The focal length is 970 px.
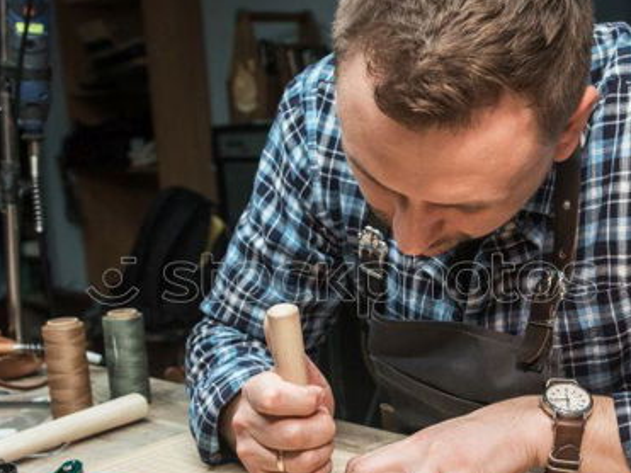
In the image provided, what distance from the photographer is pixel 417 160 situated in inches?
39.4

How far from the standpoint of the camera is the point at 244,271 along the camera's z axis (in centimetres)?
152

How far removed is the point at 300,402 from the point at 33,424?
28.1 inches

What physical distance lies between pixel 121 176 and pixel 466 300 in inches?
162

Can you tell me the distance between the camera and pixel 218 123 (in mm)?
4735

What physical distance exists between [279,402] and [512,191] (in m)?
0.34

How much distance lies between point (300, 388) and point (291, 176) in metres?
0.56

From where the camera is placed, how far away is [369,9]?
1023 mm

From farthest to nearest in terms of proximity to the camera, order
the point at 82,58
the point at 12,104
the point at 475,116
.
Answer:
1. the point at 82,58
2. the point at 12,104
3. the point at 475,116

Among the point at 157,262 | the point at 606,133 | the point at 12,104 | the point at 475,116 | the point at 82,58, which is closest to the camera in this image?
the point at 475,116

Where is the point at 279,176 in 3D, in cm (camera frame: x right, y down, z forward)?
(-6, -10, 155)

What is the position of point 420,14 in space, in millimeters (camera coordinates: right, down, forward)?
(107, -224, 989)

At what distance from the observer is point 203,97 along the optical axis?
4.64 metres

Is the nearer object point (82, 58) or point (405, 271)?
point (405, 271)

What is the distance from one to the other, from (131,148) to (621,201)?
3813 mm

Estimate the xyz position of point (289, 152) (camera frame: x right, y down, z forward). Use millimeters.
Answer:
(-40, -132, 1542)

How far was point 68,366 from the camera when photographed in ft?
5.08

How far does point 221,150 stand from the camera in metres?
3.83

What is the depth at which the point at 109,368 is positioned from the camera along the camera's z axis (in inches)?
63.9

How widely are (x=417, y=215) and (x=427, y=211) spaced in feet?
0.04

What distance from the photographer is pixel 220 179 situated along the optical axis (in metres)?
3.88

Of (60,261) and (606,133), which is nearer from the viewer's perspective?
(606,133)
